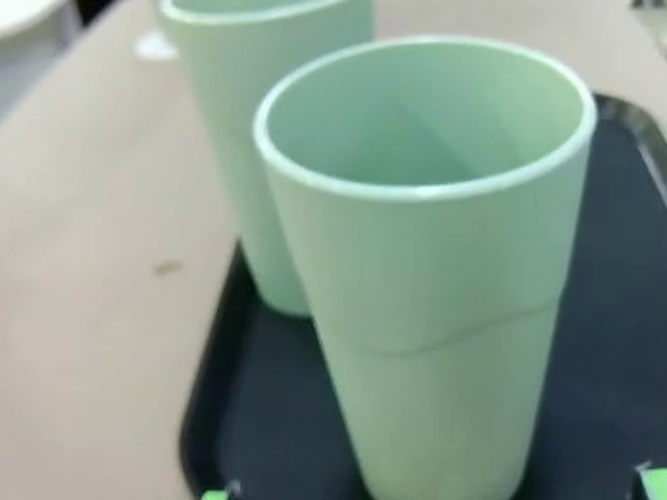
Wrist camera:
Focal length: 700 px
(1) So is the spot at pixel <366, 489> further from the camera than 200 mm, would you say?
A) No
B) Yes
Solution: B
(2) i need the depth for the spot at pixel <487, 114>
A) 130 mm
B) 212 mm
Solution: B
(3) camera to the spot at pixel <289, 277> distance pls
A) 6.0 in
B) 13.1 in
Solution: B
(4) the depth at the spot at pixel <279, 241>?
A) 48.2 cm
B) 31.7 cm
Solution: B
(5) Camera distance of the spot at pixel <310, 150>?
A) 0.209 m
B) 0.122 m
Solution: A
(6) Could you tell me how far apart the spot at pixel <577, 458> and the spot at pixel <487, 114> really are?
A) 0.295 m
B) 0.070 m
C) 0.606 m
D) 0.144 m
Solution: D
